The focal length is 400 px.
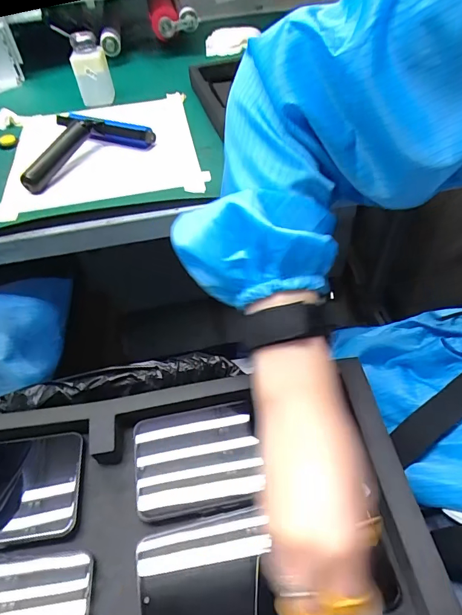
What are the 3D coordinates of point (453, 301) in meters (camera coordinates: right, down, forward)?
(0.588, -0.017, 1.069)

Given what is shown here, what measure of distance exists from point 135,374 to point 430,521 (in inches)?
13.26

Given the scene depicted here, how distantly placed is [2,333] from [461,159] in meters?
0.55

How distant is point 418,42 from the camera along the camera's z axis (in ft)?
0.71

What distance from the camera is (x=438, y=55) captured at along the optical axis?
0.22 m

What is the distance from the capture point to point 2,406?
461 mm

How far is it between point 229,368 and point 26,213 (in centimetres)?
32.4

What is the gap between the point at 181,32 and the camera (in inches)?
41.07

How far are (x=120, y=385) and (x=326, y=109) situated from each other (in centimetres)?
35.9

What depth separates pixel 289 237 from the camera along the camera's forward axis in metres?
0.23

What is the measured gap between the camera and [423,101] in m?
0.23

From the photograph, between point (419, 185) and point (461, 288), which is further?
point (461, 288)

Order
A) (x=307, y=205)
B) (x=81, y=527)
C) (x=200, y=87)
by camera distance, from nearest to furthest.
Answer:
(x=307, y=205), (x=81, y=527), (x=200, y=87)

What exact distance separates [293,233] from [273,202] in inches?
1.01

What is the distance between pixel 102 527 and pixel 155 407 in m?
0.09

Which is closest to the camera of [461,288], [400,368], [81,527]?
[81,527]

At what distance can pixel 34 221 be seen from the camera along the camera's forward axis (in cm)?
49.5

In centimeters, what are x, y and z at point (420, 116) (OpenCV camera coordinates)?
(11.0, -11.1, 23.5)

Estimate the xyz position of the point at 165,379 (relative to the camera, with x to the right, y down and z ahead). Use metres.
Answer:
(-0.076, 0.085, 0.475)

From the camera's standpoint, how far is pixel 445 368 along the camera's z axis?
40.1cm

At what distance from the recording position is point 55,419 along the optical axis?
1.077 ft

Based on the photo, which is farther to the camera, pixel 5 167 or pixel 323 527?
pixel 5 167

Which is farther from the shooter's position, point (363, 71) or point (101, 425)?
point (101, 425)
